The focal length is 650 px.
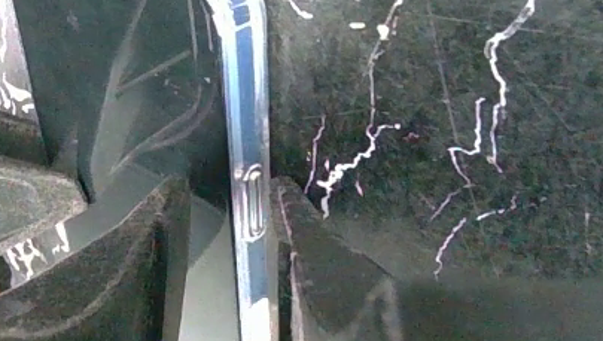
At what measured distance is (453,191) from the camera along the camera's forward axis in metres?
0.121

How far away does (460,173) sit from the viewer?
118mm

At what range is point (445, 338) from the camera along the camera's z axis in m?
0.034

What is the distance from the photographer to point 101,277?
8.6 cm

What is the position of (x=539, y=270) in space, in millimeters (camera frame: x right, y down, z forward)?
(41, 17, 117)

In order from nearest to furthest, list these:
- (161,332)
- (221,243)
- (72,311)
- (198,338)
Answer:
(72,311), (161,332), (221,243), (198,338)

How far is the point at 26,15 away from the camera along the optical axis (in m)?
0.162

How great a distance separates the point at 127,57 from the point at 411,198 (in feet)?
0.235

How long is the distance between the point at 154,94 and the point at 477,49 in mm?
76

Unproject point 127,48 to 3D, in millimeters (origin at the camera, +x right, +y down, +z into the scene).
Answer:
(-40, -28, 145)

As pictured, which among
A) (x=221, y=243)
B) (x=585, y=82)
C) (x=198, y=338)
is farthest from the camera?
(x=198, y=338)

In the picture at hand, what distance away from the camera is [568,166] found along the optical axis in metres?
0.104

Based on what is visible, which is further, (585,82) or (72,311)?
(585,82)

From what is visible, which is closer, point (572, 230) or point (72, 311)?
point (72, 311)

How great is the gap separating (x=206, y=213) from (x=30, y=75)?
67 mm

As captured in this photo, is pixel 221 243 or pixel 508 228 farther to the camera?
pixel 221 243

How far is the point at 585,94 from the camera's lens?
0.317ft

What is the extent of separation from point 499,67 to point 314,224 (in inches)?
1.55

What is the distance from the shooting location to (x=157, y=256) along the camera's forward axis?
0.109m

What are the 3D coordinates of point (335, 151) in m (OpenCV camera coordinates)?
(0.007, -0.004, 0.136)

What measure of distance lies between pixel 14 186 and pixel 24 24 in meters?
0.043

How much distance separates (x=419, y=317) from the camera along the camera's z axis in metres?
0.036
